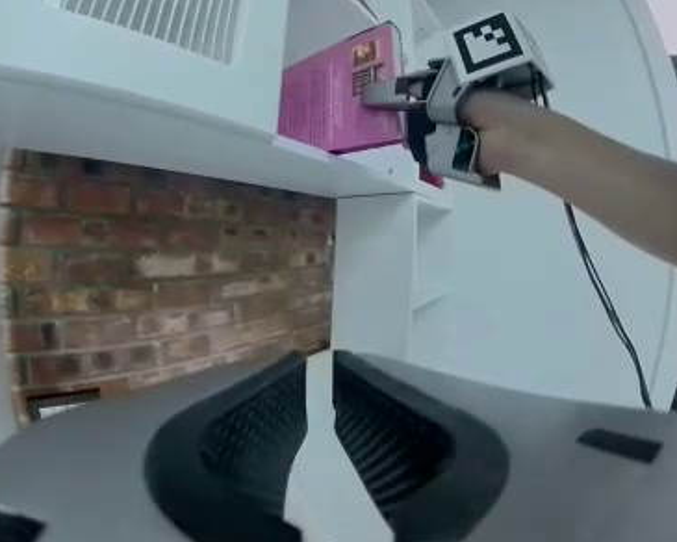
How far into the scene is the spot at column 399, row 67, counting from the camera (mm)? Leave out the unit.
283
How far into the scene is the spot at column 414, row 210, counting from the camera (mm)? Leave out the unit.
599
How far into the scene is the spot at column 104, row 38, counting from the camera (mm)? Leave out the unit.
119
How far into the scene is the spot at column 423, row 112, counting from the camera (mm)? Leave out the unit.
255
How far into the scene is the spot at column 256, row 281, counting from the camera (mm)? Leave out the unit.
663
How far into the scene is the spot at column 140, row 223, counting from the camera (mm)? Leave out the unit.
429
